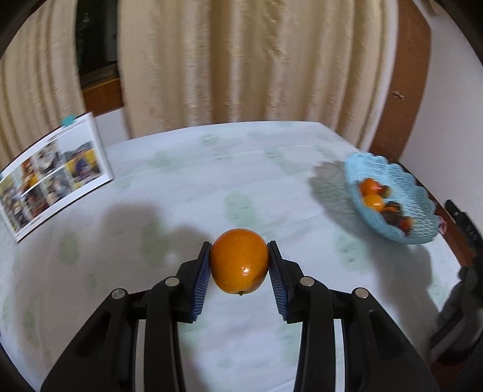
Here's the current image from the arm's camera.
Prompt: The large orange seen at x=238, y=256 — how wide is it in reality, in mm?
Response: 34 millimeters

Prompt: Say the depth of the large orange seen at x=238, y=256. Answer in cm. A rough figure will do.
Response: 10 centimeters

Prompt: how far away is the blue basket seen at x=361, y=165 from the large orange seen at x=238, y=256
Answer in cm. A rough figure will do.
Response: 33 centimeters

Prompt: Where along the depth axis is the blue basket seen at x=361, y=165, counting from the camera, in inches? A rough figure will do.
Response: 12 inches

